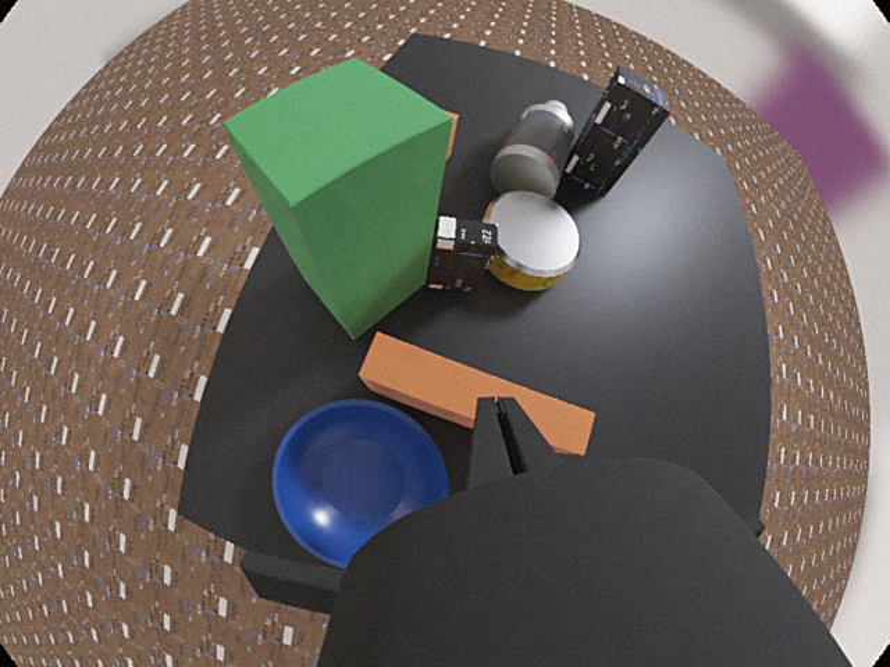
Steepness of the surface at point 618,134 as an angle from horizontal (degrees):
90
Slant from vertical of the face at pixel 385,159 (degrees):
1
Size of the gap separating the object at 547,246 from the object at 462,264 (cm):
0.9
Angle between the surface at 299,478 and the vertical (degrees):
44
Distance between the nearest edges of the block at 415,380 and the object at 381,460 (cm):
0.7
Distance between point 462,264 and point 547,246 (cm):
7.6
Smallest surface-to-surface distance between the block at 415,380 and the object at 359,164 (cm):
2.5
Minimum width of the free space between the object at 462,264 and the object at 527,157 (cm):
8.9
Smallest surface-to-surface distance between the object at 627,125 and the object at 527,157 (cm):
0.5
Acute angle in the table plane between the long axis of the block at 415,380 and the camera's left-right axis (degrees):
20
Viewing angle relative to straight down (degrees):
18
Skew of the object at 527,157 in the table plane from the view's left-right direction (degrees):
66
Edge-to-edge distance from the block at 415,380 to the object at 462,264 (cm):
6.6
